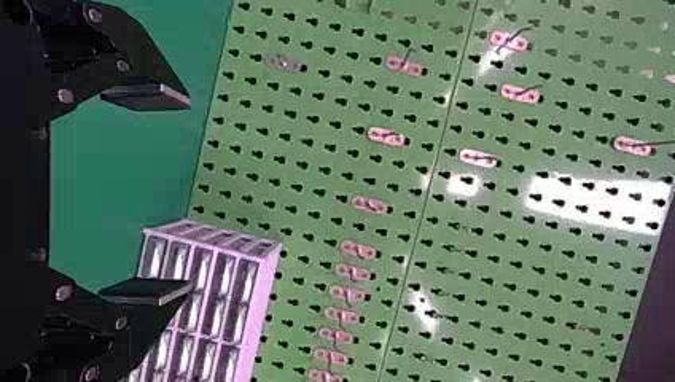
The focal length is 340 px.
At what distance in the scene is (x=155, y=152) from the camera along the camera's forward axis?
578 mm

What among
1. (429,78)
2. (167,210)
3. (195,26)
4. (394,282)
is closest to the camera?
(195,26)

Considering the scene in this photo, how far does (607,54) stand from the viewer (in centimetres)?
70.1

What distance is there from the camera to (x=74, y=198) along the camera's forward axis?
1.408ft

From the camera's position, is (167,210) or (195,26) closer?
(195,26)

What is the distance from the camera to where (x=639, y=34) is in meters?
0.70

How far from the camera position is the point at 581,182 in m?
0.72

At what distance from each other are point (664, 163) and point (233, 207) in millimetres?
914

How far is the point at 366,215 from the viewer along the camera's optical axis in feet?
2.43

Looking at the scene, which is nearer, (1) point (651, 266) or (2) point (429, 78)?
(2) point (429, 78)

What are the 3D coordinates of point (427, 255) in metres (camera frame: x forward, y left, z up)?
(0.741, -0.196, -0.134)

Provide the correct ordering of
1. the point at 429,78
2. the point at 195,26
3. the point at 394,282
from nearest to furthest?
1. the point at 195,26
2. the point at 429,78
3. the point at 394,282

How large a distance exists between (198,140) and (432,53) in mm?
525

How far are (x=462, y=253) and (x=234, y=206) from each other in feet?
1.65

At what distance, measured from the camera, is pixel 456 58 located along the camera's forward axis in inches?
28.15

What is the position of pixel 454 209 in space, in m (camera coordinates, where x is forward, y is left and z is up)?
(0.732, -0.252, -0.034)

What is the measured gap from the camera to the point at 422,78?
28.33 inches

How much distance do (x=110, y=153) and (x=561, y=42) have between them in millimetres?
851

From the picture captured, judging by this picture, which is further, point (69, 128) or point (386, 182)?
point (386, 182)

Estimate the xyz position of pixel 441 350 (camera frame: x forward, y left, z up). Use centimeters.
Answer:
(75.2, -23.1, -34.7)

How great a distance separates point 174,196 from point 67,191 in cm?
26.3

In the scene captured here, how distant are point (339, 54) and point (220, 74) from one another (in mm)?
259

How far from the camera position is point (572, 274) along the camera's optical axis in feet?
2.40
